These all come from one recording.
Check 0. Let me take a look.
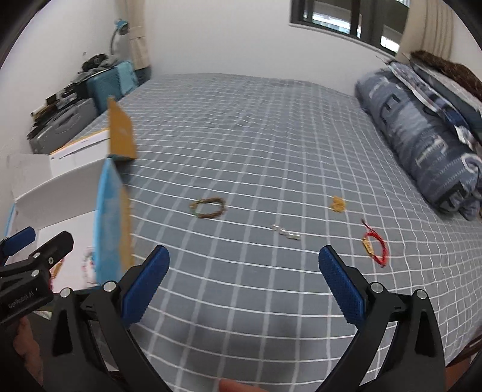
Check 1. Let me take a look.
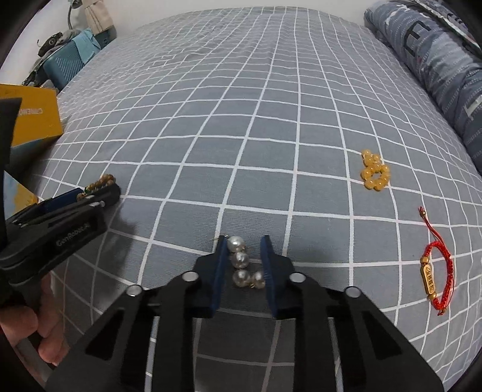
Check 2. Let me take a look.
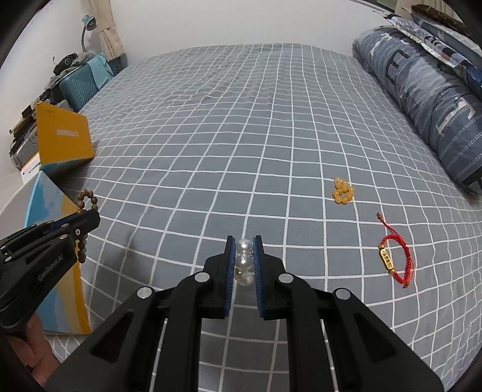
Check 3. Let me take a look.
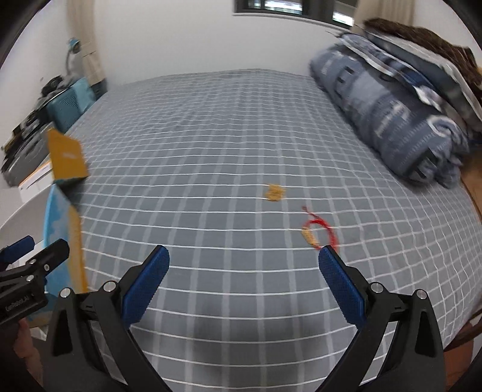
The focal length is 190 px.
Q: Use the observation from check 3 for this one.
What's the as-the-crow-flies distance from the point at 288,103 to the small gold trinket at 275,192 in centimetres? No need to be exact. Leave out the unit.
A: 54
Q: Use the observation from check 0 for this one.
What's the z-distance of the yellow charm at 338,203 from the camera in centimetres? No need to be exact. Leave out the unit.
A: 37
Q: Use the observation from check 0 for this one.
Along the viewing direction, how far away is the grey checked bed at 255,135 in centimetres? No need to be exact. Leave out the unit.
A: 57
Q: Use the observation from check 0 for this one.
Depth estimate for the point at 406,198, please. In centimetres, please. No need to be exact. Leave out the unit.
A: 40
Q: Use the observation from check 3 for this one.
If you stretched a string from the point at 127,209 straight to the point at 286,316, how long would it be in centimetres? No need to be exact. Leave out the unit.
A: 36
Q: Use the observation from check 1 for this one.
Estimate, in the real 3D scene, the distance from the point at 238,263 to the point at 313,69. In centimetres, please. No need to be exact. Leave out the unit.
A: 34
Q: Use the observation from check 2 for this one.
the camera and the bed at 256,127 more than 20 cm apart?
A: Yes.
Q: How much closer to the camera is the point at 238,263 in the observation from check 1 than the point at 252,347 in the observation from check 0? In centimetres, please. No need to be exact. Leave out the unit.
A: 8
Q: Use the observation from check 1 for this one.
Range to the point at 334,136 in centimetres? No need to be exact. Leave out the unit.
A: 17
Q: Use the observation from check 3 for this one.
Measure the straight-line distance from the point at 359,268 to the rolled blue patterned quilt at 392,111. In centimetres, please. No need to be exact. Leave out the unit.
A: 44
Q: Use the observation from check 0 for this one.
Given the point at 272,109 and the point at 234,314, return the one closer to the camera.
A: point at 234,314
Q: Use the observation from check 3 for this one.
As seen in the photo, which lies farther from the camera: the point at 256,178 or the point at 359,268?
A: point at 256,178
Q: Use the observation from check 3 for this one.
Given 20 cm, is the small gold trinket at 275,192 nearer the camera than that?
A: No.
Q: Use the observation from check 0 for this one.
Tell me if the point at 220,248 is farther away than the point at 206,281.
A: Yes.
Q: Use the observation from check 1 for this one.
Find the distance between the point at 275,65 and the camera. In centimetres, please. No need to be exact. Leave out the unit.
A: 28
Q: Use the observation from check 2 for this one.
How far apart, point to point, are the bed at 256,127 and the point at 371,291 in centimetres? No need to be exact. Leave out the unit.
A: 35
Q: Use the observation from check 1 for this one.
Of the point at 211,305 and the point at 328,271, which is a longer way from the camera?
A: point at 328,271
